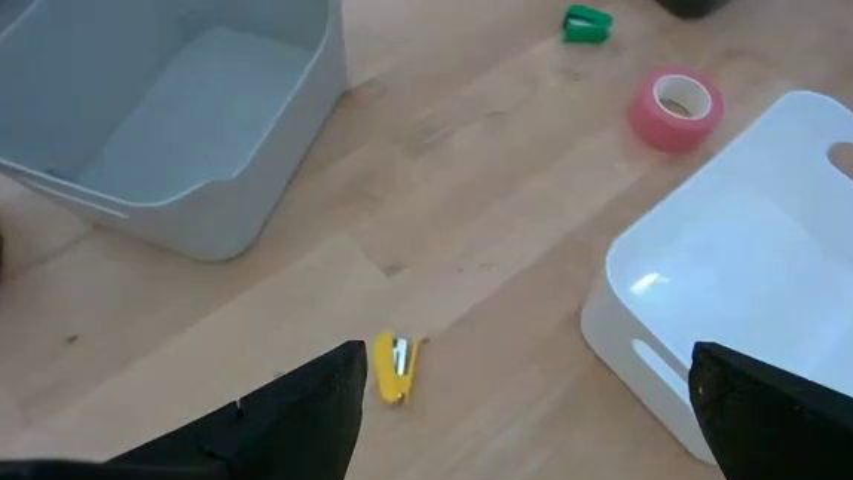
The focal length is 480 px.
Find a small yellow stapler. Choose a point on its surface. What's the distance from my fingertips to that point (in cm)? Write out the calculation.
Where the fingertips would meet: pixel (524, 356), depth ~ 11.0 cm
Small yellow stapler: pixel (394, 349), depth ~ 26.7 cm
Forward = object depth - fingertip depth = 26.7 - 11.0 = 15.7 cm
Right of the fingertips ~ -5.7 cm
Down from the fingertips ~ 2.4 cm
Total distance = sqrt(forward**2 + right**2 + down**2) = sqrt(15.7**2 + (-5.7)**2 + 2.4**2) = 16.9 cm
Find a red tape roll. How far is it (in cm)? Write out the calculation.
Location: (675, 112)
Edge pixels: (651, 144), (702, 74)
Apparent size = sqrt((702 - 651)**2 + (144 - 74)**2) = 87 px
True size ~ 6.5 cm
Distance = focal length * true size / apparent size = 480 * 6.5 / 87 = 35.9 cm
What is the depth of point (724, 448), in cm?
9.2
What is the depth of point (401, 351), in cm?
26.8
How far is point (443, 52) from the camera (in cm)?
37.7
